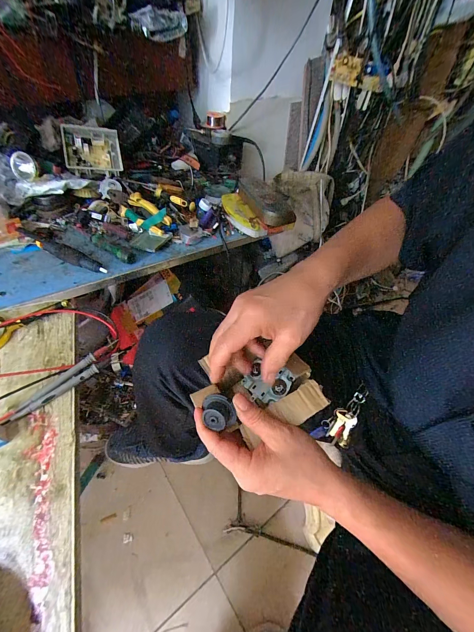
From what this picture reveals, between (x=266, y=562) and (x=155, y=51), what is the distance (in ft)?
4.203

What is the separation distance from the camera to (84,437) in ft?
2.482

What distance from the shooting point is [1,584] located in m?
0.252

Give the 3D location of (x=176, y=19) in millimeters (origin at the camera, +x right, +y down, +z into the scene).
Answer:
(-145, -708, 644)

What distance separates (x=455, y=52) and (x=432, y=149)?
402 millimetres

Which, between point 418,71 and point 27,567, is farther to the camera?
point 418,71

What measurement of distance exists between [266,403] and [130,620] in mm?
628

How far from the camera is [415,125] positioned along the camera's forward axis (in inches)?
44.77

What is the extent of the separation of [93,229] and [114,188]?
4.80 inches

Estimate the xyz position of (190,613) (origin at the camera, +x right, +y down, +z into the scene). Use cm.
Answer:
(-9.9, 62.8, 57.0)

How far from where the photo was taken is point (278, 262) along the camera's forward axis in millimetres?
1012

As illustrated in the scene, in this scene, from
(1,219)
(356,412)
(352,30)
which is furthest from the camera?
(352,30)

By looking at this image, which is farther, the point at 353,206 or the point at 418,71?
the point at 353,206

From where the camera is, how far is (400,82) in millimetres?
867

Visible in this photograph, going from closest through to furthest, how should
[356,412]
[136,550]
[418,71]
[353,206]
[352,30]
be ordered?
1. [356,412]
2. [136,550]
3. [352,30]
4. [418,71]
5. [353,206]

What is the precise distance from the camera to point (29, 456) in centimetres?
31.6

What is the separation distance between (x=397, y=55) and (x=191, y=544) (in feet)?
4.747

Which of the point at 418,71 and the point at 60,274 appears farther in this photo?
the point at 418,71

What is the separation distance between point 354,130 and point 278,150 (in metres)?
0.276

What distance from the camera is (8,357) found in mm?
388

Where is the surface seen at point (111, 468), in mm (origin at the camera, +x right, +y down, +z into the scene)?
(-334, 404, 716)

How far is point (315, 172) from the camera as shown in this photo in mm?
1007

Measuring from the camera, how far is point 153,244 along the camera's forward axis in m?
0.576
